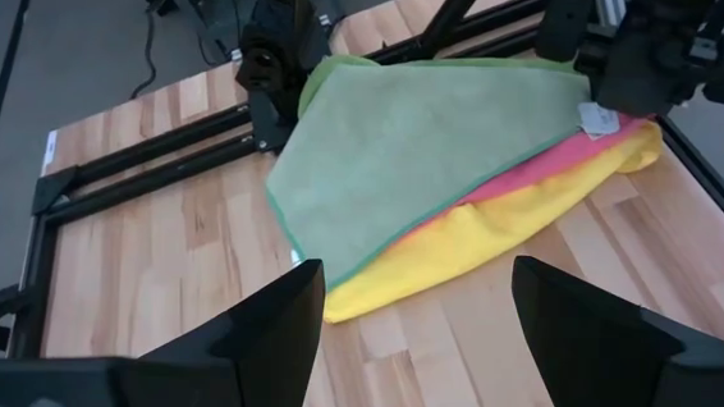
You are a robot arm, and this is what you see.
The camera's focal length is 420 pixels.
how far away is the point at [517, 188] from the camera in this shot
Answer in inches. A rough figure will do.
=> 16 in or so.
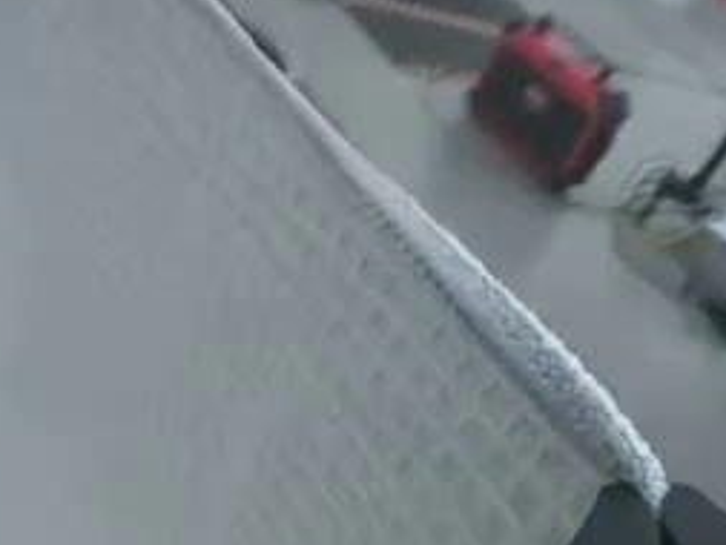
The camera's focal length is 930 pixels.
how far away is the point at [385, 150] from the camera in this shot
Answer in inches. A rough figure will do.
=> 124 in or so.
